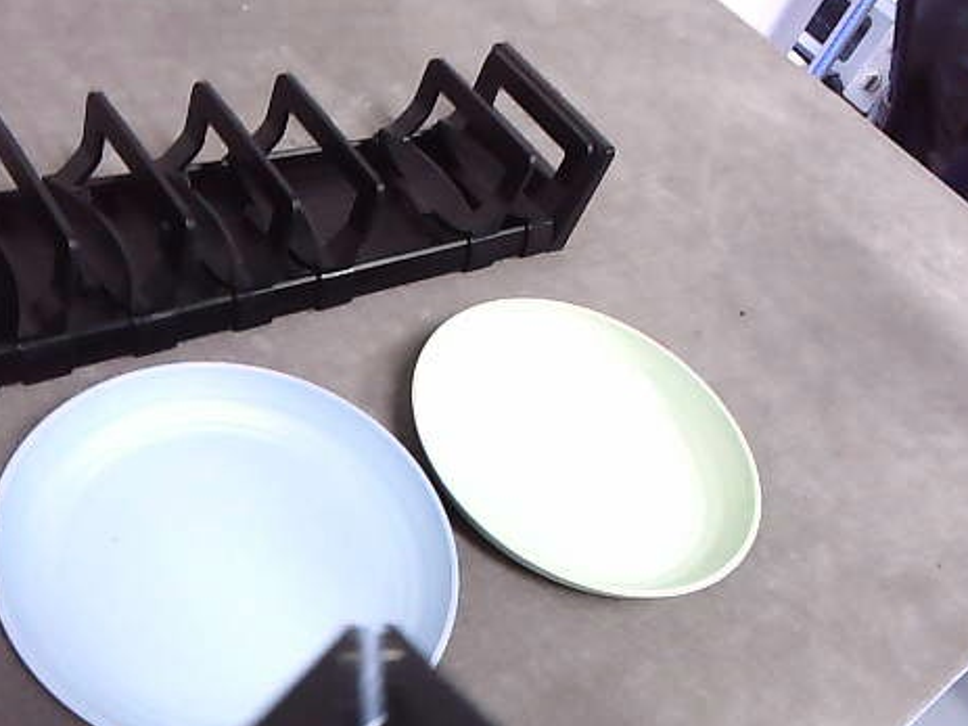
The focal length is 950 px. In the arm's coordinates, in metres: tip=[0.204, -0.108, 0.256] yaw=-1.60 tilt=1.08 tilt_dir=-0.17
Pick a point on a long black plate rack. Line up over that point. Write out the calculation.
Long black plate rack: at (65, 270)
Spot straight below the gripper: below the picture
Gap right in the picture: about -0.093 m
Gap up in the picture: about 0.277 m
Picture right, in the arm's axes = (cos(yaw), sin(yaw)) = (cos(-1.60), sin(-1.60)) = (-0.029, -1.000)
Picture up, in the arm's axes = (-sin(yaw), cos(yaw)) = (1.000, -0.029)
Move = gap right * picture right + gap up * picture up = -0.093 * (-0.029, -1.000) + 0.277 * (1.000, -0.029) = (0.280, 0.085) m
Target = tip + move = (0.204, -0.108) + (0.280, 0.085) = (0.484, -0.023) m
Length of the move = sqrt(0.280^2 + 0.085^2) = 0.293 m
Lined up to begin with (within 0.02 m)? 0.293 >= 0.02, so no
